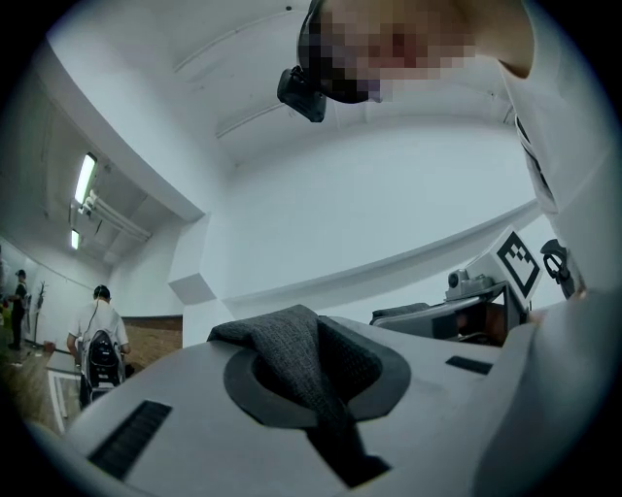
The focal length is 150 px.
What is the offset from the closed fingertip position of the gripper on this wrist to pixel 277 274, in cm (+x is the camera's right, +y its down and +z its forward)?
(-21.4, 10.6, 75.7)

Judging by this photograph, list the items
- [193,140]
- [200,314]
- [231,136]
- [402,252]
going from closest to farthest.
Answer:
[402,252]
[200,314]
[193,140]
[231,136]

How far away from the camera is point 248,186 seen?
1361 millimetres

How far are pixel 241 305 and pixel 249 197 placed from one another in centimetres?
94.4

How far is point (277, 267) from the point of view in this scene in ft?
2.908

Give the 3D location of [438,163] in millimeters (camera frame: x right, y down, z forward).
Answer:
(1075, -716, 915)

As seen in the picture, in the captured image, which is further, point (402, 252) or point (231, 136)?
point (231, 136)

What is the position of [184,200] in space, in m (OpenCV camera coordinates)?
(-1.001, -0.373, 0.916)

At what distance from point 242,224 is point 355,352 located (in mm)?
1251

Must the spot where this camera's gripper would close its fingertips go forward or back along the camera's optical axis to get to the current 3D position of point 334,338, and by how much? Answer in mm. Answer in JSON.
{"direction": "back", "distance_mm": 26}

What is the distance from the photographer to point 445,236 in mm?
697

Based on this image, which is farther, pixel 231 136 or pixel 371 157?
pixel 231 136

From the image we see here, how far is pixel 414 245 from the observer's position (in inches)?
28.79

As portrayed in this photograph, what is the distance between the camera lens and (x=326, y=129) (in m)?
1.524

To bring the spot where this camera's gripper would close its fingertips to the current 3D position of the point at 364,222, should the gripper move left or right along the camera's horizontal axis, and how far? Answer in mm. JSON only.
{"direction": "right", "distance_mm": 318}

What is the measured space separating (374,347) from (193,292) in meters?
1.220

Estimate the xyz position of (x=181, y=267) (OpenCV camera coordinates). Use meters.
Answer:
(-0.964, 0.146, 0.877)

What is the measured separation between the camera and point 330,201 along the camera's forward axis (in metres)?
1.004

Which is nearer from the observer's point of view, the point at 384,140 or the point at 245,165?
the point at 384,140

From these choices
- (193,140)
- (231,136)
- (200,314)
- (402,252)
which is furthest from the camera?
(231,136)

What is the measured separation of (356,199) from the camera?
3.143 ft

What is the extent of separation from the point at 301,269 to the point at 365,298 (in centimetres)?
41.3

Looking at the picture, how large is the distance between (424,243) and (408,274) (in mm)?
206

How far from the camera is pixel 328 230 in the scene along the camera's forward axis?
908mm

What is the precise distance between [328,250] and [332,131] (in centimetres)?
153.4

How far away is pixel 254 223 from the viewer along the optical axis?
1106mm

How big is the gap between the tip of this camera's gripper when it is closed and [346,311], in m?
0.791
